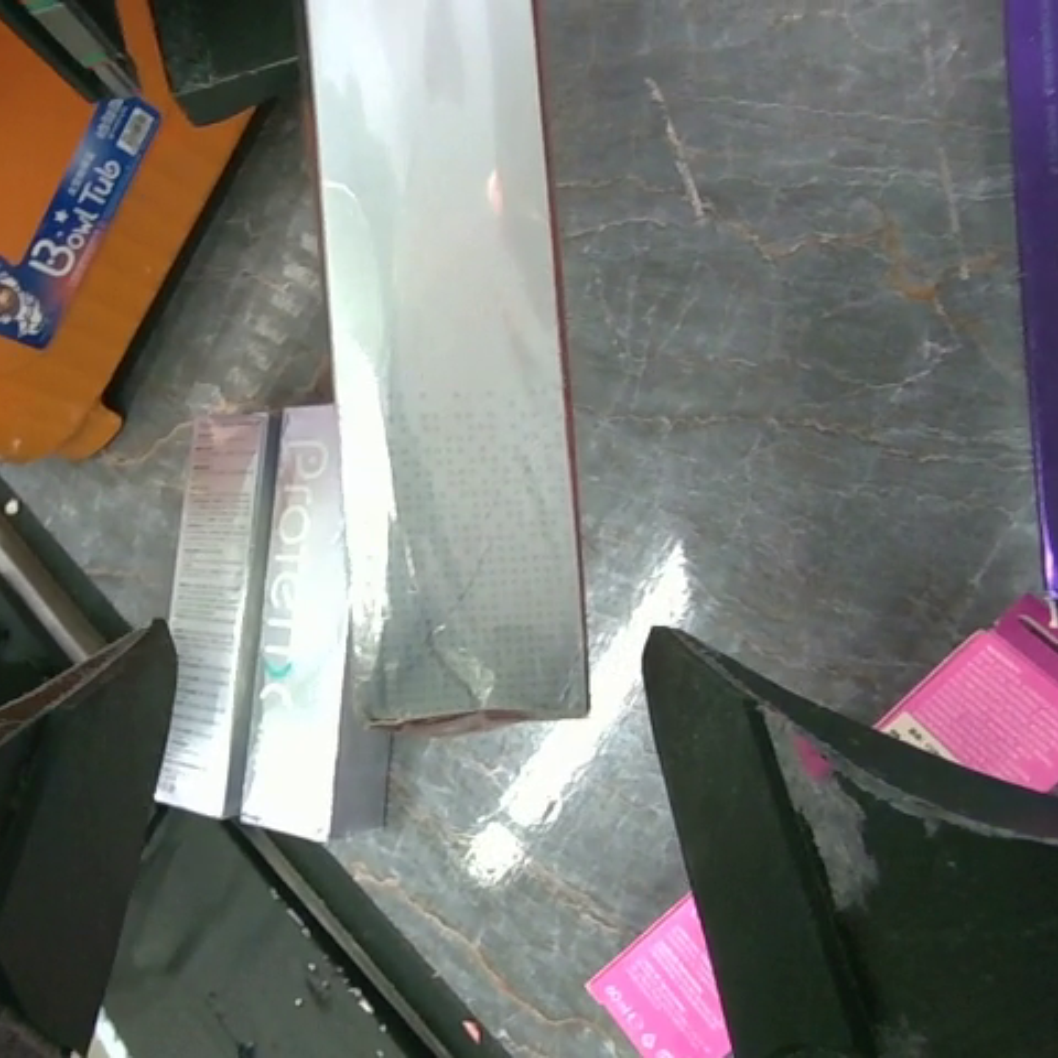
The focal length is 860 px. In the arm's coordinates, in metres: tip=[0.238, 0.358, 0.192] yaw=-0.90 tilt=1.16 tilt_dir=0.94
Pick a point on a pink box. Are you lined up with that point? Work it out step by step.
Pink box: pixel (1023, 704)
Where the gripper would land if lowered straight down: (408, 651)
Error right in the picture ≈ 0.098 m
Error up in the picture ≈ -0.009 m
Picture right, in the arm's axes = (cos(yaw), sin(yaw)) = (cos(-0.90), sin(-0.90)) = (0.622, -0.783)
Picture up, in the arm's axes = (-sin(yaw), cos(yaw)) = (0.783, 0.622)
Move = error right × picture right + error up × picture up = 0.098 × (0.622, -0.783) + (-0.009) × (0.783, 0.622) = (0.054, -0.082) m
Goal = tip + move = (0.238, 0.358) + (0.054, -0.082) = (0.292, 0.276) m
Length of the move = √(0.054² + (-0.082)²) = 0.098 m
Lined up (within 0.02 m)? 0.098 ≥ 0.02, so no
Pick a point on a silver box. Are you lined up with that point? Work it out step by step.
Silver box: pixel (430, 131)
Where the gripper would land if lowered straight down: (408, 651)
Error right in the picture ≈ 0.013 m
Error up in the picture ≈ 0.089 m
Picture right, in the arm's axes = (cos(yaw), sin(yaw)) = (cos(-0.90), sin(-0.90)) = (0.622, -0.783)
Picture up, in the arm's axes = (-sin(yaw), cos(yaw)) = (0.783, 0.622)
Move = error right × picture right + error up × picture up = 0.013 × (0.622, -0.783) + 0.089 × (0.783, 0.622) = (0.078, 0.045) m
Goal = tip + move = (0.238, 0.358) + (0.078, 0.045) = (0.316, 0.403) m
Length of the move = √(0.078² + 0.045²) = 0.090 m
Lined up (within 0.02 m)? 0.090 ≥ 0.02, so no
